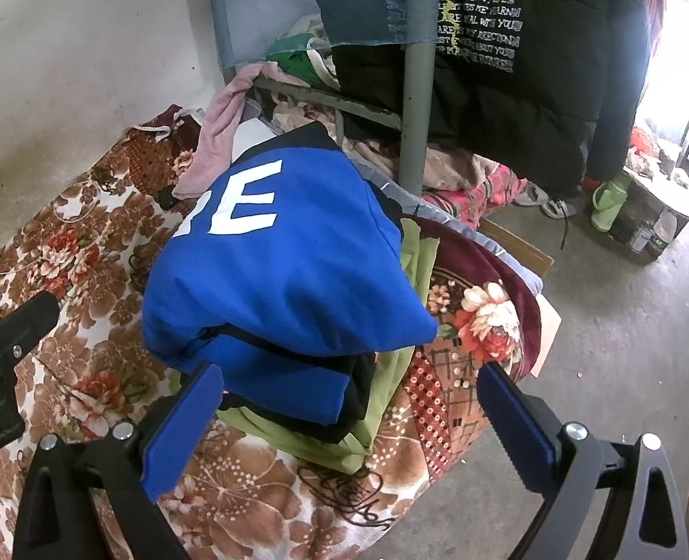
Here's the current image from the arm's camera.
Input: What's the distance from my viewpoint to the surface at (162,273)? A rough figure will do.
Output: 244 millimeters
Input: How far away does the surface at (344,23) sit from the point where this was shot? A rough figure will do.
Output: 502 millimeters
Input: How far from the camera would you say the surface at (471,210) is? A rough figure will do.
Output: 760 millimeters
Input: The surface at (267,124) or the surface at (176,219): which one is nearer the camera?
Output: the surface at (176,219)
